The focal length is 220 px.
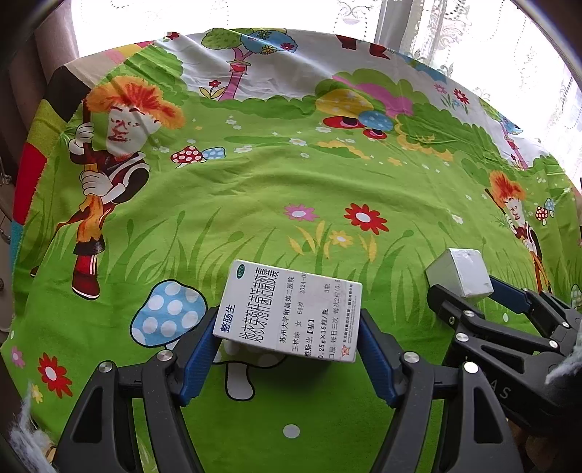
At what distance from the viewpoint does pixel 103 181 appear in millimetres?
166

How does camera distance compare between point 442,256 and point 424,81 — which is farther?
point 424,81

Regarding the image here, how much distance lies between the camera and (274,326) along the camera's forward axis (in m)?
0.10

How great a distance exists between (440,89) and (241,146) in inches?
16.20

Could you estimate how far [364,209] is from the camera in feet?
0.64

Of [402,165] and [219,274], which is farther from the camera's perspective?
[402,165]

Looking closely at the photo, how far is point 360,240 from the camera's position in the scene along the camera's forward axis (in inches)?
6.88

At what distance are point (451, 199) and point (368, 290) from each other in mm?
187

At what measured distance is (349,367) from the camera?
124mm

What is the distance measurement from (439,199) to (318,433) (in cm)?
26.2

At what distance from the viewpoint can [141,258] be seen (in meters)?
0.14

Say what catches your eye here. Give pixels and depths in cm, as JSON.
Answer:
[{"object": "white medicine box", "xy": [291, 309], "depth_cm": 10.0}, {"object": "cartoon-printed cloth", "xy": [291, 174], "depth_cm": 20.8}]

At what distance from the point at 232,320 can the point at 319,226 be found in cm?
10.9

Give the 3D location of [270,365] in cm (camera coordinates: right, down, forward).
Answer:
(-1.0, 6.8, 12.1)

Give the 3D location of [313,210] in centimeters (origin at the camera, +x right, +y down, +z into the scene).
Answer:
(2.3, -3.5, 18.8)

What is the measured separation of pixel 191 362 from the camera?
2.84 inches

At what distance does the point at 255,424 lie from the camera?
0.10 metres
